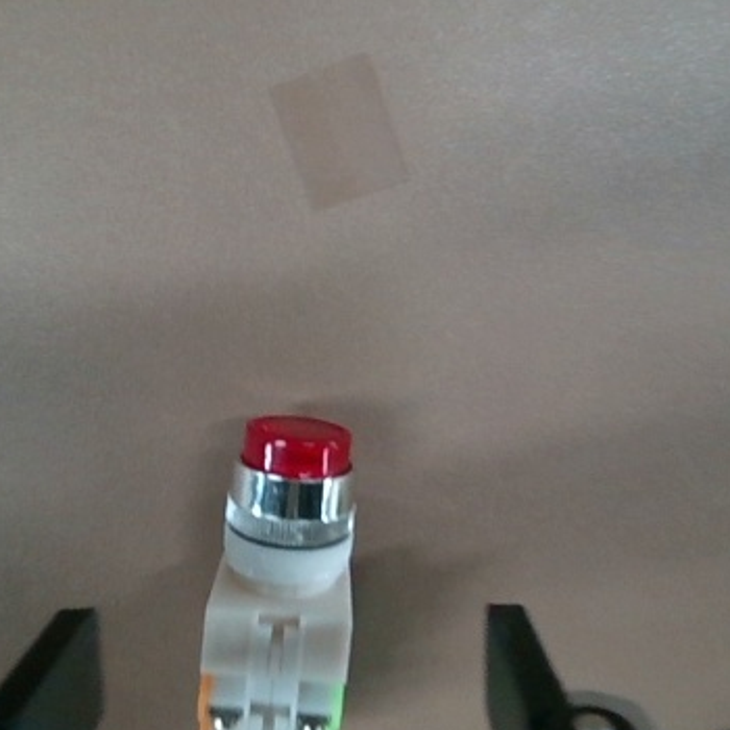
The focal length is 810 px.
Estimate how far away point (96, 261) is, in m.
0.183
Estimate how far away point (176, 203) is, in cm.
18.1
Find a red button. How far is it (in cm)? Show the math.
Location: (288, 572)
Edges: (205, 616), (351, 625)
Span in pixels = sqrt((351 - 205)^2 + (625 - 616)^2) = 146 px
Actual span: about 3.0 cm
Distance = focal length * actual span / span in pixels = 810 * 3.0 / 146 = 16.6 cm
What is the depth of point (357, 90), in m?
0.179
